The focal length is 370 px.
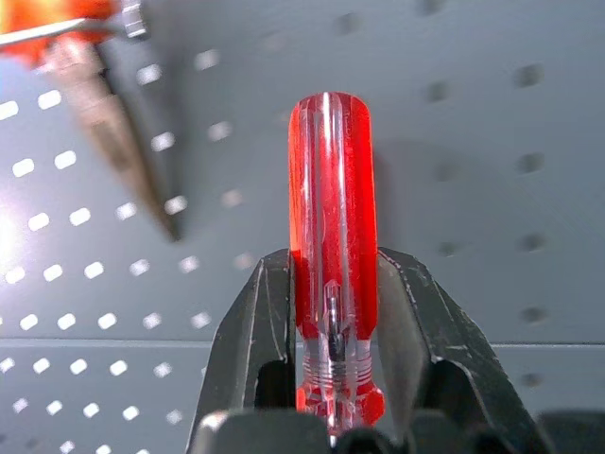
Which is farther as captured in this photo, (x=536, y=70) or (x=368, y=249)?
(x=536, y=70)

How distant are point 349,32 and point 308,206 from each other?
8.2cm

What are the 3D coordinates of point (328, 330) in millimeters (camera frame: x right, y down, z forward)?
(6, 24, 89)

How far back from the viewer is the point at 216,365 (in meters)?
0.064

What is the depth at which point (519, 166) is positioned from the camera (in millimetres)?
136

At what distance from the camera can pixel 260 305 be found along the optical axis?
7.4cm

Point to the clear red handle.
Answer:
[333, 237]

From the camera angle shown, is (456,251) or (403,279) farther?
(456,251)

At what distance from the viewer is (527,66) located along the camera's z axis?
5.04 inches

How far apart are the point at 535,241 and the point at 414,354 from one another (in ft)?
0.333

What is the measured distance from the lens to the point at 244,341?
0.066m

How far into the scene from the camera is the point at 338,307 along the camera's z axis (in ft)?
0.294

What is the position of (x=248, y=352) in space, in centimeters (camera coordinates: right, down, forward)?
(-0.9, 2.1, 6.4)

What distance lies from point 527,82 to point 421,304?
103 millimetres

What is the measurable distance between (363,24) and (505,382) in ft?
0.416

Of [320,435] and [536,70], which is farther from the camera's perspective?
[536,70]

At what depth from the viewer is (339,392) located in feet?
0.297

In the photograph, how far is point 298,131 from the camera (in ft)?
0.330
